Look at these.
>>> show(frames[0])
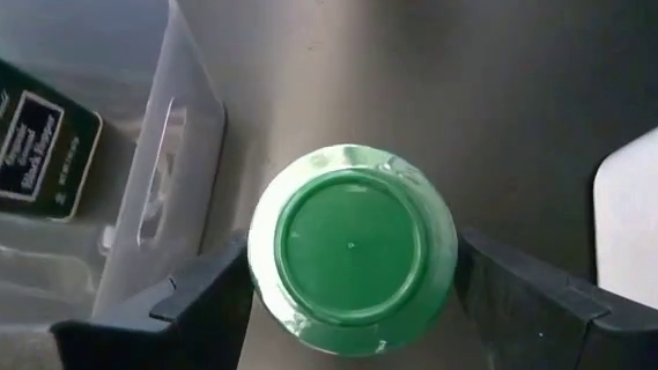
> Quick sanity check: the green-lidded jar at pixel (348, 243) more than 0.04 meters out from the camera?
Yes
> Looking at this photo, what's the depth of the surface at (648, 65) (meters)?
Around 0.202 meters
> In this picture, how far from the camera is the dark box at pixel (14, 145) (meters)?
Around 0.145 meters
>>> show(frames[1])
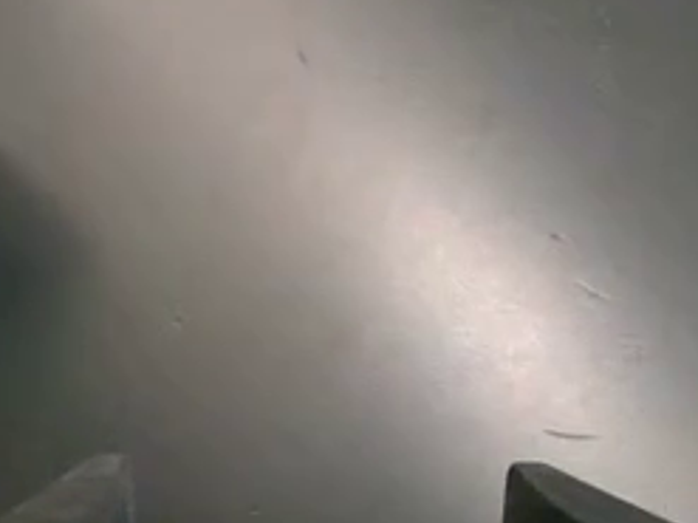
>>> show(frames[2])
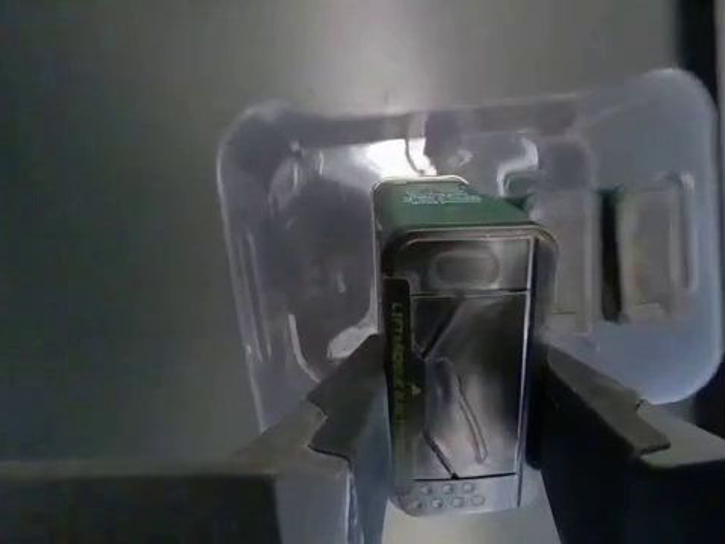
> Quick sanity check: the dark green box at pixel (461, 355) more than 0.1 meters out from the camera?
No
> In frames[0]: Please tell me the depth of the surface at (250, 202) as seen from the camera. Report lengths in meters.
Around 0.192 meters
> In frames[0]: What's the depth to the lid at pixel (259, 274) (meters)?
Around 0.084 meters
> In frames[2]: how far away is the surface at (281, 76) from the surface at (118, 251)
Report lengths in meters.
Around 0.119 meters
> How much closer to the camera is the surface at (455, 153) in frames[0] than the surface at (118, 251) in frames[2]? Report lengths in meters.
0.057 meters
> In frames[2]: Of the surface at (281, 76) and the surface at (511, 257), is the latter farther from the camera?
No
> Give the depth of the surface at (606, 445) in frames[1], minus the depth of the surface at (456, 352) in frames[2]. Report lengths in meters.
0.149 meters
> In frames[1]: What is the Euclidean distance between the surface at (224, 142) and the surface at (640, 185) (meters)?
Around 0.114 meters
